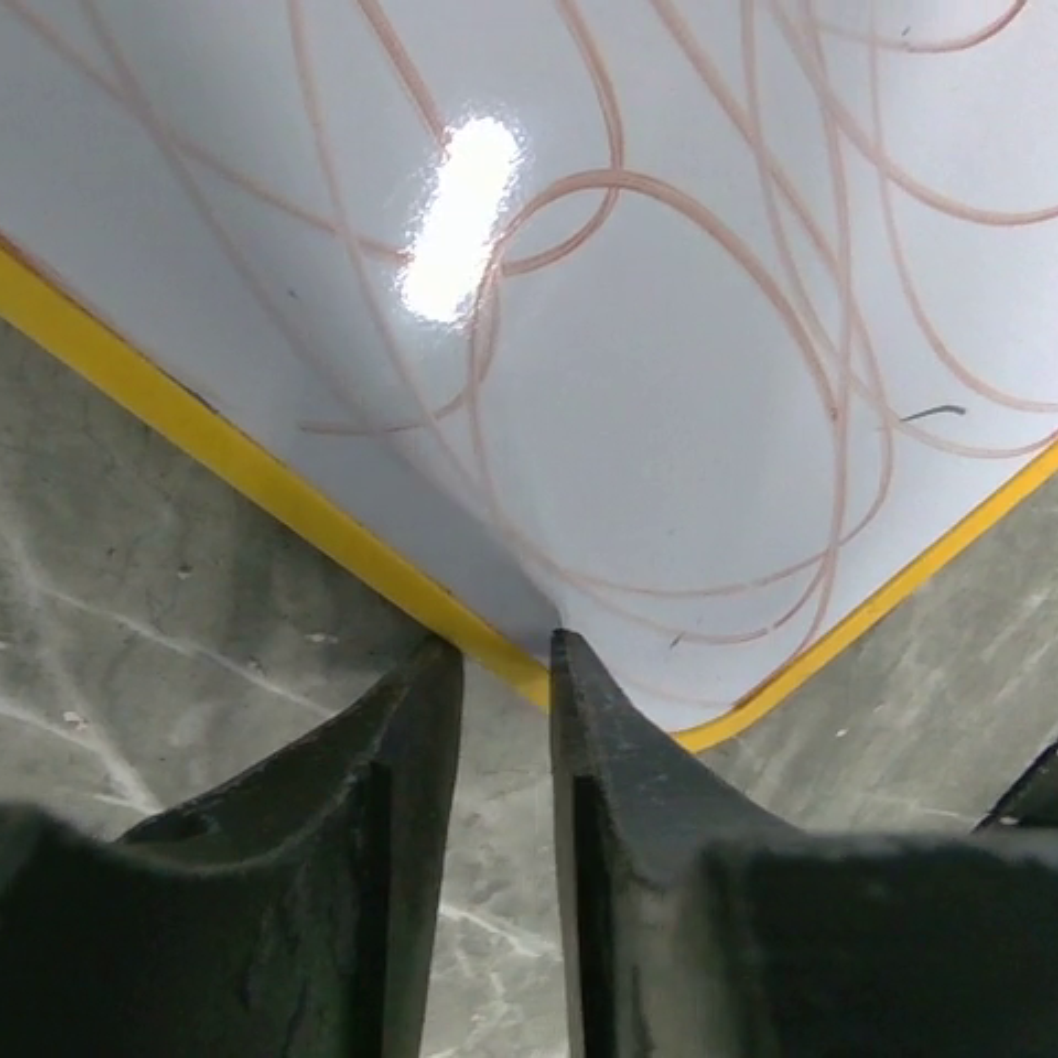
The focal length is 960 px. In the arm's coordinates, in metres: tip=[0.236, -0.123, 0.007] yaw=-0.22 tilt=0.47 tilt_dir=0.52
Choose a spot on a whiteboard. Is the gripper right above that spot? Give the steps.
Whiteboard: at (662, 331)
Where the gripper would land: (496, 646)
Gap right in the image ≈ 0.025 m
Gap up in the image ≈ 0.049 m
Image right, in the arm's axes = (cos(yaw), sin(yaw)) = (cos(-0.22), sin(-0.22)) = (0.976, -0.218)
Image up, in the arm's axes = (-sin(yaw), cos(yaw)) = (0.218, 0.976)
Move = gap right × image right + gap up × image up = 0.025 × (0.976, -0.218) + 0.049 × (0.218, 0.976) = (0.035, 0.042) m
Target = tip + move = (0.236, -0.123) + (0.035, 0.042) = (0.271, -0.081) m
Distance to move = √(0.035² + 0.042²) = 0.055 m
Lined up (within 0.02 m)? 0.055 ≥ 0.02, so no
